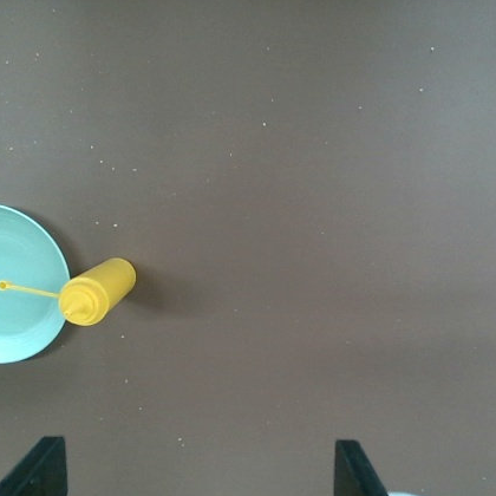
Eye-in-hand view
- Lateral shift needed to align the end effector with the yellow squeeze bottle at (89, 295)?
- Best guess: 12.3 cm to the left.
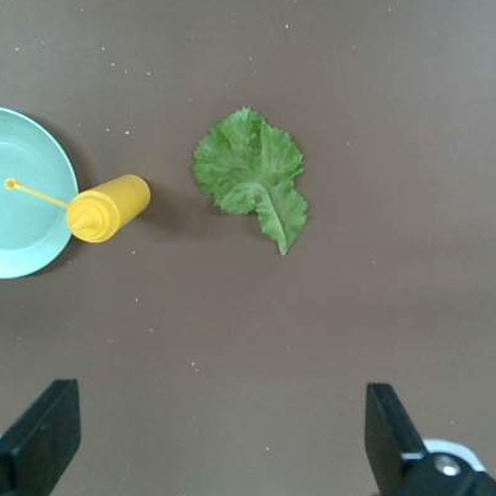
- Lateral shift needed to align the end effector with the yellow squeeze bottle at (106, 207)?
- Best guess: 12.1 cm to the left.
